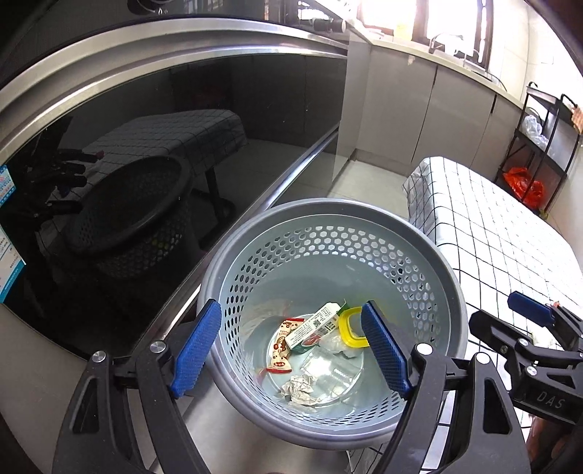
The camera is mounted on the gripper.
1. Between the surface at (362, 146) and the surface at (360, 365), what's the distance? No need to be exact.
About 120 cm.
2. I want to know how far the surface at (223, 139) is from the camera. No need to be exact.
About 25 cm.
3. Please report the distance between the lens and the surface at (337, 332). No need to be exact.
About 37 cm.
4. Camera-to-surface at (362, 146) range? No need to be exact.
About 119 cm.
